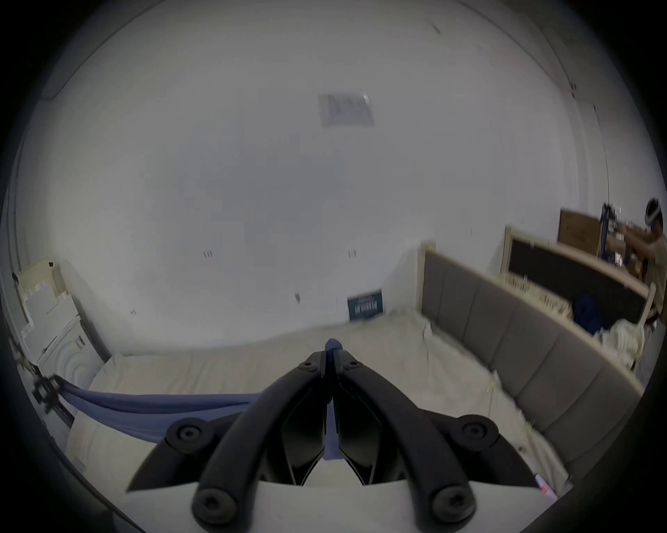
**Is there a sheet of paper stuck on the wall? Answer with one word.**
Yes

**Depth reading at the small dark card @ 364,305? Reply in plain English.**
About 94.5 centimeters.

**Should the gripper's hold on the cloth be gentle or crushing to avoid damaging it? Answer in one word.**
Gentle

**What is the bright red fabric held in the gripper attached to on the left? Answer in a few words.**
The fabric is blue, held by a dark clamp-like object.

